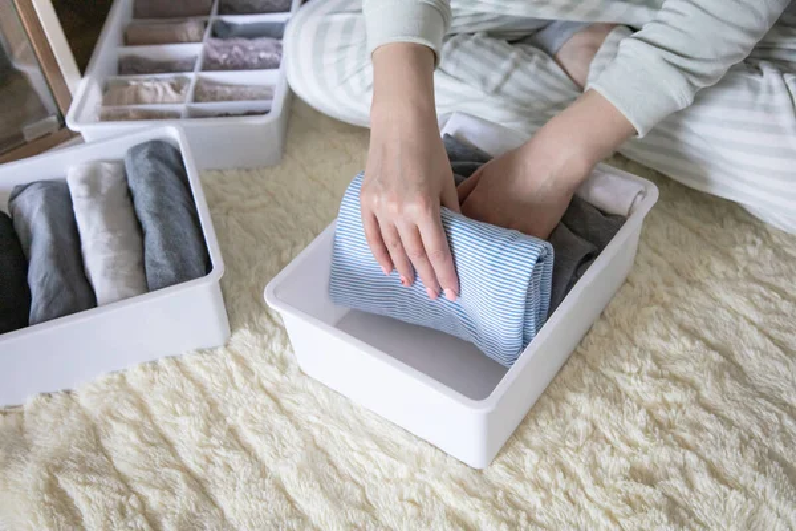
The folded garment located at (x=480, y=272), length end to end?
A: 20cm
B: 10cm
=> A: 20cm
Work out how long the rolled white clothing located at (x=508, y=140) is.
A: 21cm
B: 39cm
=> A: 21cm
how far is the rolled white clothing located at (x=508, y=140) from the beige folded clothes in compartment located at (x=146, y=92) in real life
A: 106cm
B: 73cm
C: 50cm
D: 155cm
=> C: 50cm
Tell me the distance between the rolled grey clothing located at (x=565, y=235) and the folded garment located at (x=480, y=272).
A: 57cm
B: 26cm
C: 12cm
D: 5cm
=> C: 12cm
